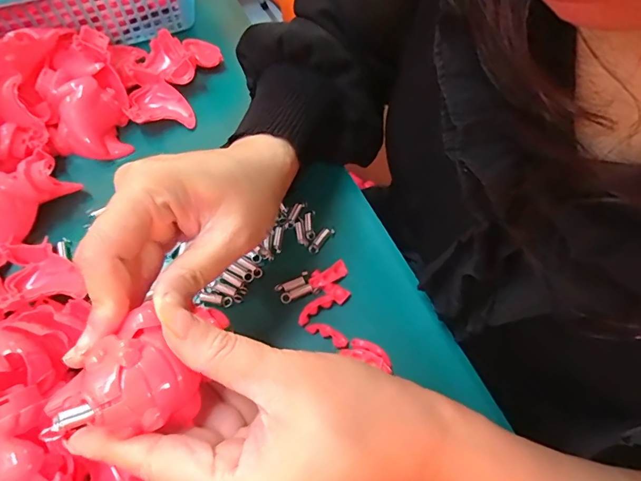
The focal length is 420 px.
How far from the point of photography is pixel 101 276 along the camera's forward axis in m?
0.171

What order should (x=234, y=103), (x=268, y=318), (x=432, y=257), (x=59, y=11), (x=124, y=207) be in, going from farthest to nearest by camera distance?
(x=234, y=103)
(x=59, y=11)
(x=432, y=257)
(x=268, y=318)
(x=124, y=207)

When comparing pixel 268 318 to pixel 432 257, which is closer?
pixel 268 318

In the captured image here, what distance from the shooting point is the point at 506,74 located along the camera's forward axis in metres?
0.180

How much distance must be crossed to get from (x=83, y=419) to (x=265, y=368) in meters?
0.068

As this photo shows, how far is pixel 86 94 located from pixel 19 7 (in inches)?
3.67

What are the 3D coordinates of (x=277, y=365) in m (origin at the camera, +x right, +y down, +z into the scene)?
(-0.017, 0.050, 0.167)

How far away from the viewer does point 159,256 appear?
204 mm

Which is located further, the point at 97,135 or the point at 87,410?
the point at 97,135

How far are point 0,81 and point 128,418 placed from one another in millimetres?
310

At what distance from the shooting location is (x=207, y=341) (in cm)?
16.6

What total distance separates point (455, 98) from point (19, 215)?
311 mm

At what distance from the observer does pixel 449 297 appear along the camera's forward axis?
0.849 feet

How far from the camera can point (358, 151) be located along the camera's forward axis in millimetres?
330

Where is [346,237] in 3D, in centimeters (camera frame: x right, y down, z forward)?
(2.0, -0.2, 32.3)

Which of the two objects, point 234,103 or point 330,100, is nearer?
point 330,100

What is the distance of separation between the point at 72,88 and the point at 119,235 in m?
0.236

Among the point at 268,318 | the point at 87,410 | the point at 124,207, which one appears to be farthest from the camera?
the point at 268,318

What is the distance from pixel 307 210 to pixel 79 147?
21.1 cm

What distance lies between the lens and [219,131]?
0.523 m

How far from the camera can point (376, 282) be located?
1.016ft

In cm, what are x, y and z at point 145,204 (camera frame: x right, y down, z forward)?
(-7.7, -1.6, 18.2)

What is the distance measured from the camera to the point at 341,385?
16.6 centimetres
